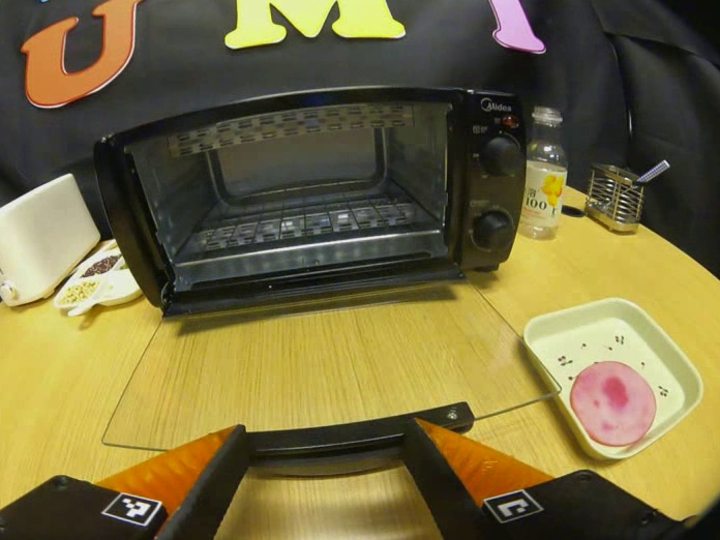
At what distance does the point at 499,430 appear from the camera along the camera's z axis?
0.526 ft

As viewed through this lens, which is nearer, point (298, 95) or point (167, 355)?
point (298, 95)

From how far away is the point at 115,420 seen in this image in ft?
0.53

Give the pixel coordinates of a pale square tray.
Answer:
[579, 331]

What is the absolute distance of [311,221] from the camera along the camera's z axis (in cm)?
33.9

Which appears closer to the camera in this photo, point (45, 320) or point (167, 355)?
point (167, 355)

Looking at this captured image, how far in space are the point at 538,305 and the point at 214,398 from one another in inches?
10.71

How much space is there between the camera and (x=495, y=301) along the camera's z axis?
27.0 centimetres

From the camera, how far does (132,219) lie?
211 mm

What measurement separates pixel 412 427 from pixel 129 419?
0.621 ft

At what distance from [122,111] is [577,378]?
0.75m

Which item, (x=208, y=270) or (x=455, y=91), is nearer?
(x=455, y=91)

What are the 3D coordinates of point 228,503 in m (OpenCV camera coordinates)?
(-0.049, 0.102, 0.090)

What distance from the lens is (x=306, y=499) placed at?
5.06 inches

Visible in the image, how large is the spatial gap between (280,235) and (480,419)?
9.90 inches

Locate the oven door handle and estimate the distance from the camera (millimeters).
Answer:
(359,435), 141 millimeters

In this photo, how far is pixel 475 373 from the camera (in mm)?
203

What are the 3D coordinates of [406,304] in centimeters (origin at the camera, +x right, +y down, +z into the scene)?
(3.9, 3.3, 27.5)

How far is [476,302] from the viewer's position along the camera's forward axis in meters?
0.27
